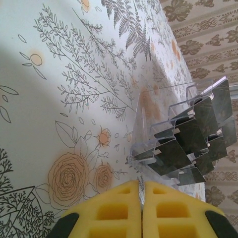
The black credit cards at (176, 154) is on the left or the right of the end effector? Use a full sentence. The side of the gripper that the black credit cards at (176, 154) is on is the right.
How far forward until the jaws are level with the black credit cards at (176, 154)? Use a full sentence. Depth-wise, along the approach, the black credit cards at (176, 154) lies in front of the fingers by 13.3 centimeters.
